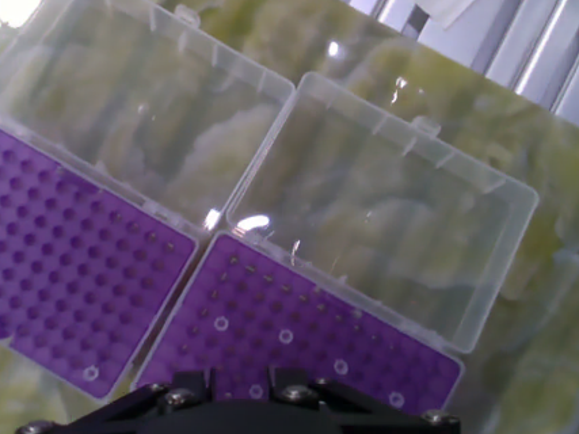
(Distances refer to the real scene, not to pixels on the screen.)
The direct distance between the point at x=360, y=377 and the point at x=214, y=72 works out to 16.4 centimeters.
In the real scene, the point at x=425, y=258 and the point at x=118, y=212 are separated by 15.3 centimeters, point to point.
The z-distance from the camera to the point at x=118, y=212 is 26.3 centimeters.
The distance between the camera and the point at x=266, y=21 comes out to 31.3 centimeters.
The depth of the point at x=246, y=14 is 31.3 centimeters.
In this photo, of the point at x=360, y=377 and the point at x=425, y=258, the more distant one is the point at x=425, y=258.
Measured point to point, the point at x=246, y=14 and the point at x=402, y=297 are 16.4 centimeters apart.
